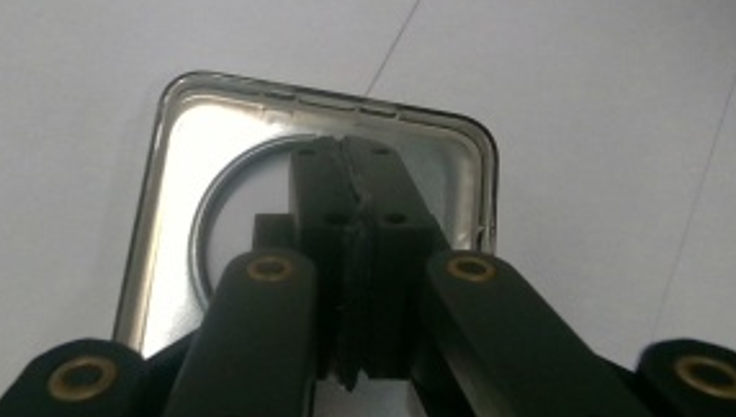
[INFO] the point at (x=536, y=1) distance from lens (millimetres): 170
[INFO] the point at (x=536, y=1) to the point at (x=621, y=276) dist (millimetres): 81
[INFO] range to the point at (x=595, y=153) (millimetres): 159
[INFO] measured depth of the point at (x=189, y=214) (millimetres): 129
